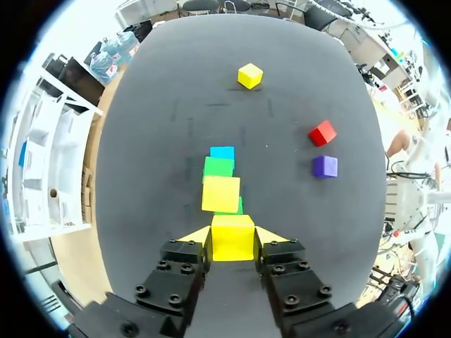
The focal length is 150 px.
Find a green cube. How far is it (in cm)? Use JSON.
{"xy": [216, 167], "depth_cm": 15.8}
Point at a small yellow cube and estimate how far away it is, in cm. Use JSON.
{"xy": [221, 190], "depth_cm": 12.6}
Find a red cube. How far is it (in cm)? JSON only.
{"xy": [323, 134], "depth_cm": 19.6}
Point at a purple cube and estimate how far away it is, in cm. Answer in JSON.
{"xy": [325, 165], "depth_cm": 19.1}
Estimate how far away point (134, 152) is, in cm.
21.7
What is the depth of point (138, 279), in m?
0.19
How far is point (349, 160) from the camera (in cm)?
22.5
